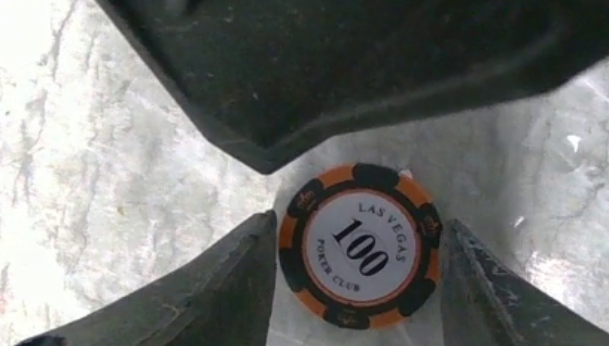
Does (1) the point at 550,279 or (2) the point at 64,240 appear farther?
(2) the point at 64,240

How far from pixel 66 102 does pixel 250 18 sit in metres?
0.110

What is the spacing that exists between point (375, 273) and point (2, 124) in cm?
10.0

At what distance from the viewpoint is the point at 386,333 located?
156 millimetres

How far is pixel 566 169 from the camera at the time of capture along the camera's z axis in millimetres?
144

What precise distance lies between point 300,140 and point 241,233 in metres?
0.049

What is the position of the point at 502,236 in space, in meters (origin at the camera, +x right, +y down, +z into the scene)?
(0.047, 0.015, 0.149)

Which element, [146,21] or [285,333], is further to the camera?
[285,333]

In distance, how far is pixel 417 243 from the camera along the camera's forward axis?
150 millimetres

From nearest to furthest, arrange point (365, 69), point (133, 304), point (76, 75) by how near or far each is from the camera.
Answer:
point (365, 69)
point (133, 304)
point (76, 75)

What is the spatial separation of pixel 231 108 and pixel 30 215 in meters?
0.104

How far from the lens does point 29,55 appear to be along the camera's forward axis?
166 millimetres

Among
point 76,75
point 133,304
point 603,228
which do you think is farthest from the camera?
point 76,75

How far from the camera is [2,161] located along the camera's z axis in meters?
0.170

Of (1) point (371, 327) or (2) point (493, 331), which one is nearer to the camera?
(2) point (493, 331)

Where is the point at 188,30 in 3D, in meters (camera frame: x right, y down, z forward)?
(-0.013, -0.016, 0.076)

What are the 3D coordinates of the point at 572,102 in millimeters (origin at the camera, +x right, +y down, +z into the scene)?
(62, -16, 142)

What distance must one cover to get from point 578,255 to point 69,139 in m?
0.127

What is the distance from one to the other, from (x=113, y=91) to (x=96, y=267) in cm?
4.4

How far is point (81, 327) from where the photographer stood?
0.291 ft

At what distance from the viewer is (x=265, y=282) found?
139 mm

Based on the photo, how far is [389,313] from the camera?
0.152 metres

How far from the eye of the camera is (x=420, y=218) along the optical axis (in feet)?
0.489
